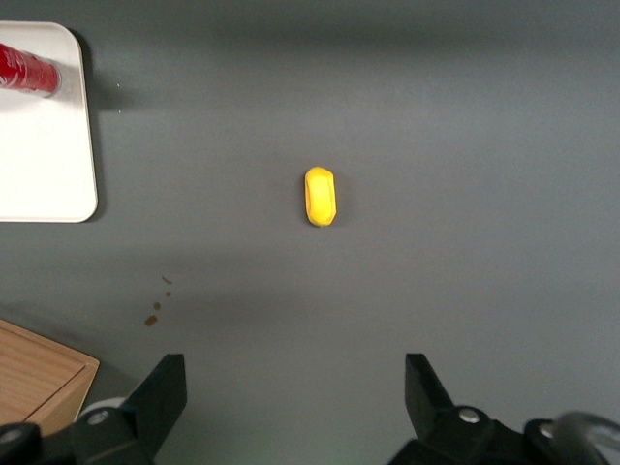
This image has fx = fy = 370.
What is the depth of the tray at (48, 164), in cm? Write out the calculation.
Actual span ≈ 27.3 cm
Opposite edges: (48, 22), (48, 221)
Span in pixels = 221 − 22 = 199 px
Distance = focal length × actual span ÷ span in pixels = 370 × 27.3 ÷ 199 = 50.8 cm
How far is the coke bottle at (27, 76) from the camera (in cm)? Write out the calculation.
Actual span ≈ 4.8 cm
Opposite edges: (24, 92), (32, 54)
Span in pixels = √((32 − 24)² + (92 − 54)²) = 39 px
Distance = focal length × actual span ÷ span in pixels = 370 × 4.8 ÷ 39 = 45.5 cm
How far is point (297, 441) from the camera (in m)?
0.640
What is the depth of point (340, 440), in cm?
64.2
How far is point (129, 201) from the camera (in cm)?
54.9
